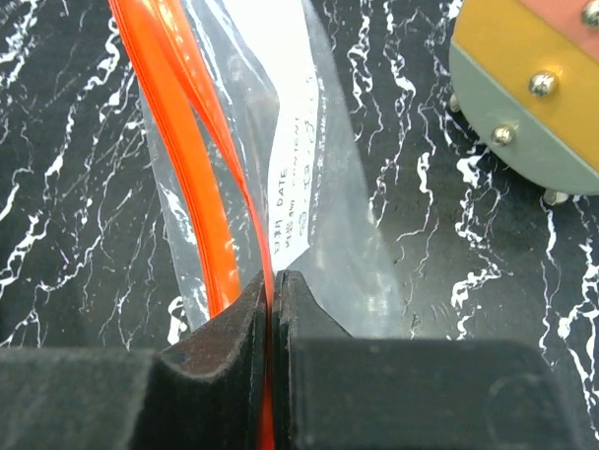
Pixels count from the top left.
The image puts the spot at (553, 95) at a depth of 0.376 m.
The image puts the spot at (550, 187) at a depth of 0.436 m.
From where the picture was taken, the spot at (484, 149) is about 0.502 m away.
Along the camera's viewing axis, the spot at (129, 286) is 0.438 m out.
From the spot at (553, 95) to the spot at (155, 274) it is 0.415 m.
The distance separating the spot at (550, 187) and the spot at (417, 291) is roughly 0.173 m.
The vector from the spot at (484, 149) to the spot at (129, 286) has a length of 0.425 m.
